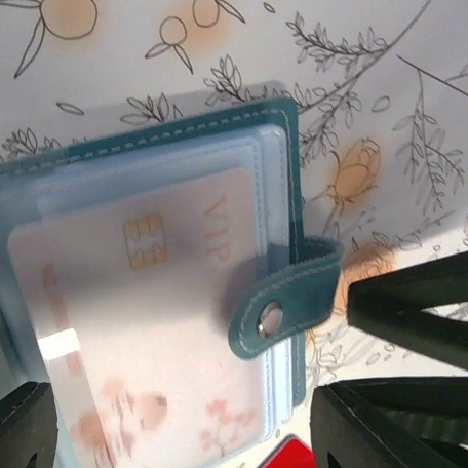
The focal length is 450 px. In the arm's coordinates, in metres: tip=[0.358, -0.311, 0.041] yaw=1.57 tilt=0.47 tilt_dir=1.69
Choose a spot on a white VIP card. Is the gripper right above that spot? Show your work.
White VIP card: pixel (134, 267)
Spot straight below the gripper: (159, 369)
Offset right in the picture ≈ -0.005 m
Offset up in the picture ≈ 0.028 m
Picture right, in the arm's axes = (cos(yaw), sin(yaw)) = (cos(1.57), sin(1.57)) = (0.001, 1.000)
Picture up, in the arm's axes = (-sin(yaw), cos(yaw)) = (-1.000, 0.001)
Move = offset right × picture right + offset up × picture up = -0.005 × (0.001, 1.000) + 0.028 × (-1.000, 0.001) = (-0.028, -0.005) m
Target = tip + move = (0.358, -0.311) + (-0.028, -0.005) = (0.330, -0.316) m
Distance to move = √((-0.028)² + (-0.005)²) = 0.028 m
Lined up (within 0.02 m)? 0.028 ≥ 0.02, so no
